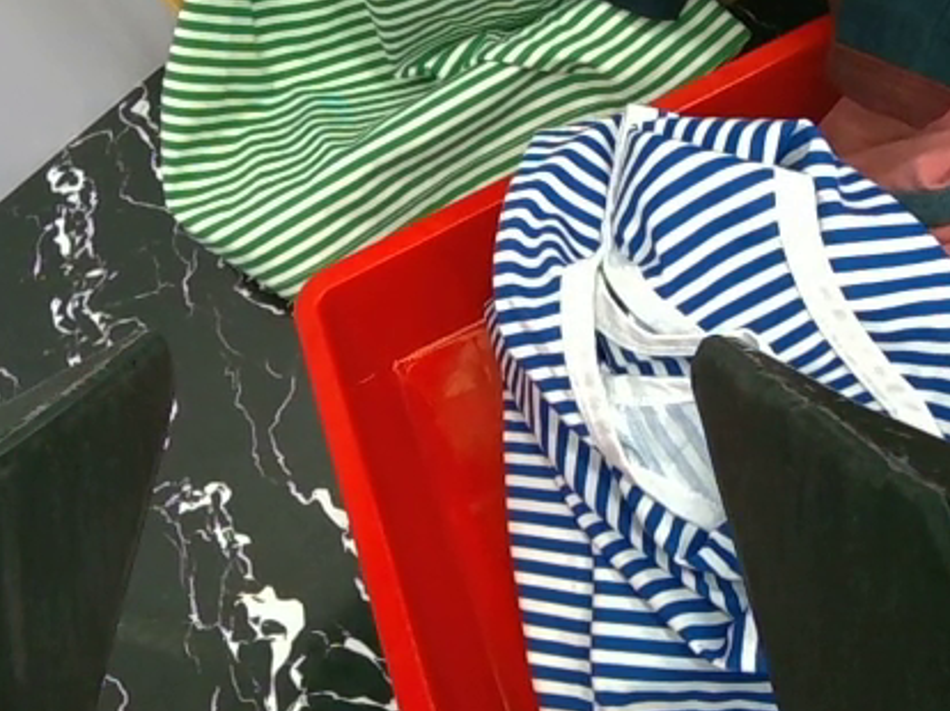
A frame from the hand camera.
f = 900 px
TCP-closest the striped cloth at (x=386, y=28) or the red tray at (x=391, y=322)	the red tray
